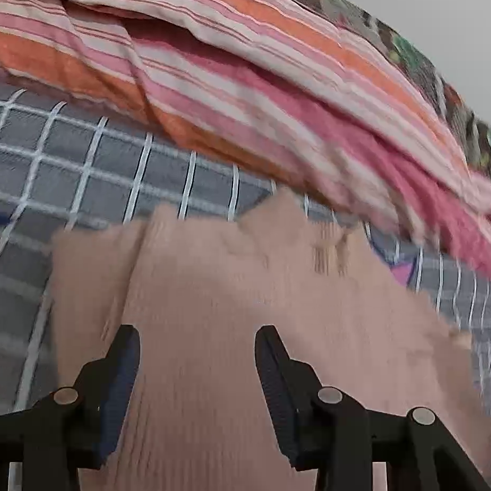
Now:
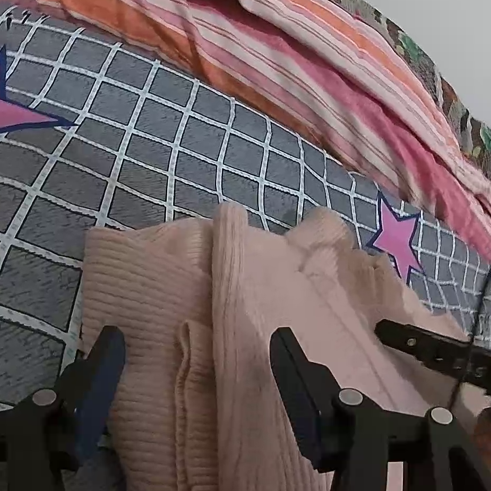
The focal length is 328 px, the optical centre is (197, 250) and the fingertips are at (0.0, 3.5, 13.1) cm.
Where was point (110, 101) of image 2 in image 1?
[50, 183]
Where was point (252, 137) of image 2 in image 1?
[214, 203]
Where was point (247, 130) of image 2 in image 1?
[208, 196]
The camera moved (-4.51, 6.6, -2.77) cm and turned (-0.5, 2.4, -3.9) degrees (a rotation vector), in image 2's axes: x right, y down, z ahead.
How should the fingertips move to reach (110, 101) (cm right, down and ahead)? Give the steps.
Match in image 1: (50, 183)
Lens distortion: significant, but it mostly cancels in the depth
With the camera's turn undone = (50, 183) rotated by (0.5, -2.4, 3.9) degrees = (38, 168)
Shift in x = 38 - 110 = -72 px
Pixels from centre = 38 - 197 = -159 px
Depth = (focal length · move right - pixels from centre · move ahead) / shift = (328 · (-4.51) - (-159) · (-2.77)) / (-72) = (-1479.28 - 440.43) / (-72) = -1919.71 / (-72) = 26.7 cm
Right of the camera ≈ -7.9 cm
Down from the camera ≈ -13.5 cm
From the fingertips = (right, down, depth) - fingertips = (-7.9, -13.5, 26.7) - (0.0, 3.5, 13.1) = (-7.9, -17.0, 13.6) cm
Between the fingers? no
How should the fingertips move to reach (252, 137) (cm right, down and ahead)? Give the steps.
Match in image 1: (214, 203)
Lens distortion: too large to triangulate
Estimated depth ≈ 30.1 cm
Right of the camera ≈ 5.3 cm
Down from the camera ≈ -11.0 cm
From the fingertips = (right, down, depth) - fingertips = (5.3, -11.0, 30.1) - (0.0, 3.5, 13.1) = (5.3, -14.5, 17.0) cm
Between the fingers? no
